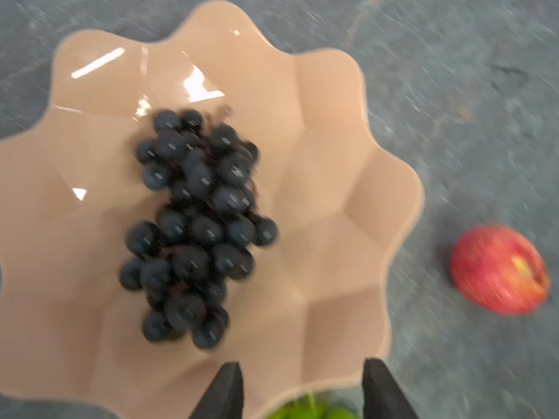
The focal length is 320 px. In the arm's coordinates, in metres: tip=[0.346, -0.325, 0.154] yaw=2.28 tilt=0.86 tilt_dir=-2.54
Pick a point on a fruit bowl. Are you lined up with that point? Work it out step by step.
Fruit bowl: pixel (52, 195)
Spot straight below the gripper: (270, 364)
Error right in the image ≈ -0.137 m
Error up in the image ≈ 0.092 m
Image right, in the arm's axes = (cos(yaw), sin(yaw)) = (cos(2.28), sin(2.28)) = (-0.651, 0.759)
Image up, in the arm's axes = (-sin(yaw), cos(yaw)) = (-0.759, -0.651)
Move = error right × image right + error up × image up = -0.137 × (-0.651, 0.759) + 0.092 × (-0.759, -0.651) = (0.019, -0.164) m
Goal = tip + move = (0.346, -0.325) + (0.019, -0.164) = (0.365, -0.489) m
Length of the move = √(0.019² + (-0.164)²) = 0.165 m
Lined up (within 0.02 m)? 0.165 ≥ 0.02, so no
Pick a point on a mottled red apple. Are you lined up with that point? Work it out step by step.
Mottled red apple: pixel (499, 275)
Spot straight below the gripper: (270, 364)
Error right in the image ≈ 0.148 m
Error up in the image ≈ 0.047 m
Image right, in the arm's axes = (cos(yaw), sin(yaw)) = (cos(2.28), sin(2.28)) = (-0.651, 0.759)
Image up, in the arm's axes = (-sin(yaw), cos(yaw)) = (-0.759, -0.651)
Move = error right × image right + error up × image up = 0.148 × (-0.651, 0.759) + 0.047 × (-0.759, -0.651) = (-0.132, 0.082) m
Goal = tip + move = (0.346, -0.325) + (-0.132, 0.082) = (0.214, -0.243) m
Length of the move = √((-0.132)² + 0.082²) = 0.155 m
Lined up (within 0.02 m)? 0.155 ≥ 0.02, so no
